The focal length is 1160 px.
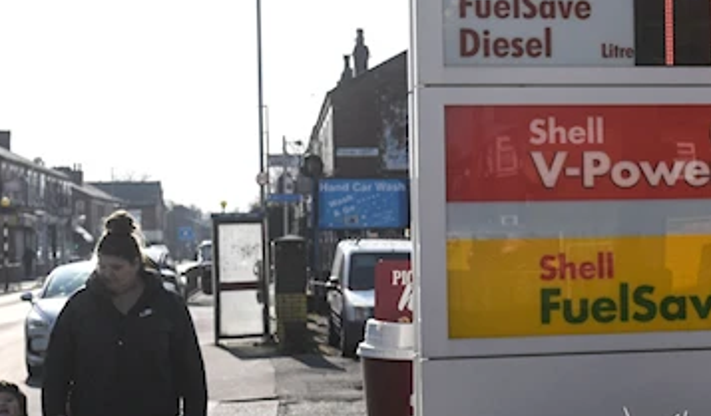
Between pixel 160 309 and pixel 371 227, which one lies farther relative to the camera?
pixel 371 227

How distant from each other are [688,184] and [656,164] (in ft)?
0.61

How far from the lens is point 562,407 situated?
17.6ft

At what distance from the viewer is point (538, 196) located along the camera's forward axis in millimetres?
5370

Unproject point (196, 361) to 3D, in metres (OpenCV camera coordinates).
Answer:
(-0.74, 0.72, 5.47)

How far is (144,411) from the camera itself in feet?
17.4

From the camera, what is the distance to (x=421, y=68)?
5.32 metres

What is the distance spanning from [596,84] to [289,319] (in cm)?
1550

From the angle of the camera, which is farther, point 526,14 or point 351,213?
point 351,213

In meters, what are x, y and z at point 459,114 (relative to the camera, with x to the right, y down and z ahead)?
(0.48, -0.43, 5.33)

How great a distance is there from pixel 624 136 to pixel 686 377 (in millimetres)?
1181

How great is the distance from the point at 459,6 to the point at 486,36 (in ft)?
0.62

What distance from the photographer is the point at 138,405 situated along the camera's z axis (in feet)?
17.3

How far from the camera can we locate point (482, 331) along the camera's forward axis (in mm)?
5324

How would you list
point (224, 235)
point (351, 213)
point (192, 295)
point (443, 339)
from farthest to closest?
point (192, 295) > point (351, 213) > point (224, 235) > point (443, 339)

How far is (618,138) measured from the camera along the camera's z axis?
545 cm

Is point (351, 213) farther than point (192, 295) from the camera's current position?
No

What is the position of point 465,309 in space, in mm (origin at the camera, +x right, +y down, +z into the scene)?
(502, 465, 5307)

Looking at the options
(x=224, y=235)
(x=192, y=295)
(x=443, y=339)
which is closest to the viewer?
(x=443, y=339)

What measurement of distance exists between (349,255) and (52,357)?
1472cm

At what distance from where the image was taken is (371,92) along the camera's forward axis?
60409 millimetres

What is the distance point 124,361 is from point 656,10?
299 cm

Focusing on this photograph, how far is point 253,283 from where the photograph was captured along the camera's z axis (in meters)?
22.3
